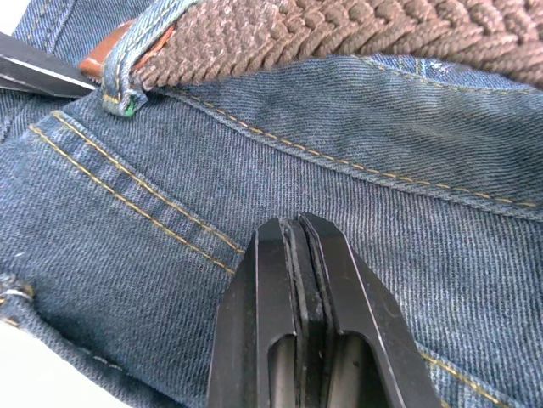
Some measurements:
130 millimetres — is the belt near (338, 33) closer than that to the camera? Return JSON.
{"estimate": true}
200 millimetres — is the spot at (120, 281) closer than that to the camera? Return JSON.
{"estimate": true}
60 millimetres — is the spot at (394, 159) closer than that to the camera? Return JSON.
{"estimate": false}
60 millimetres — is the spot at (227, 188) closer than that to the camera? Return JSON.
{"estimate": false}
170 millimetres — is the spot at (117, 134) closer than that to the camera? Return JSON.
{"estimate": true}
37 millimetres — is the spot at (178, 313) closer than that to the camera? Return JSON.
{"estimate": false}
